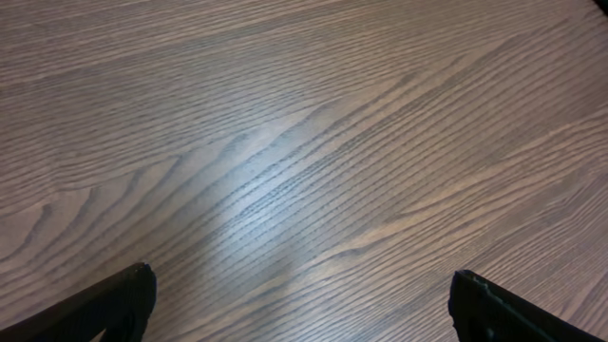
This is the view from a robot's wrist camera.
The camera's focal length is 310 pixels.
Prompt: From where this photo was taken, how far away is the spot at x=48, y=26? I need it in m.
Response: Around 0.233 m.

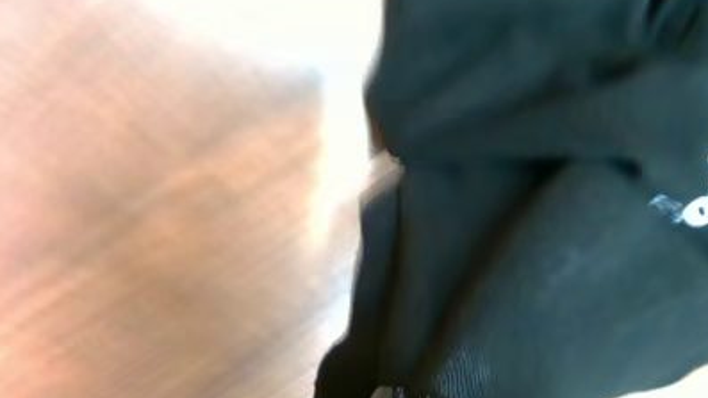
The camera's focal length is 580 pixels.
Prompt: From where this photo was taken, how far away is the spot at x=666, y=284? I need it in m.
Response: Around 0.254 m.

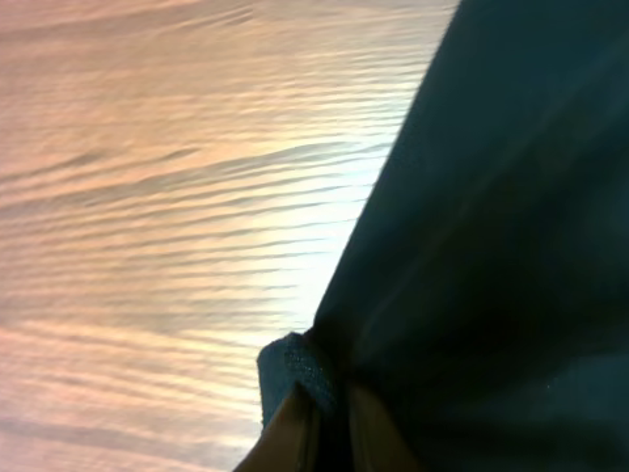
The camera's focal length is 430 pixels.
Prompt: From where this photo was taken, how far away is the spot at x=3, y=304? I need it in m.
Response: Around 0.319 m.

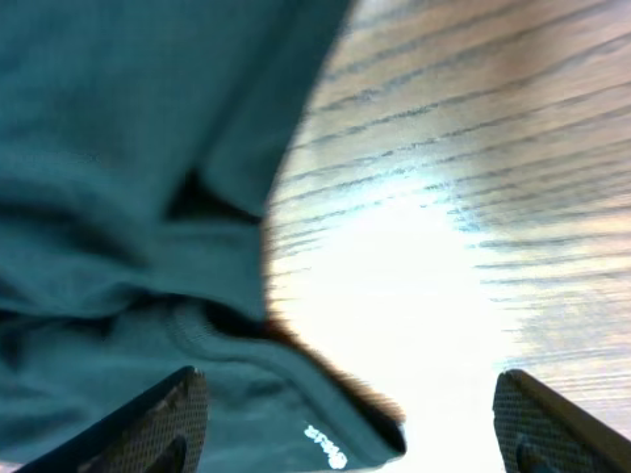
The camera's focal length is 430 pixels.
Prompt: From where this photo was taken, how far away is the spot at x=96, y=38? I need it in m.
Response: Around 0.135 m.

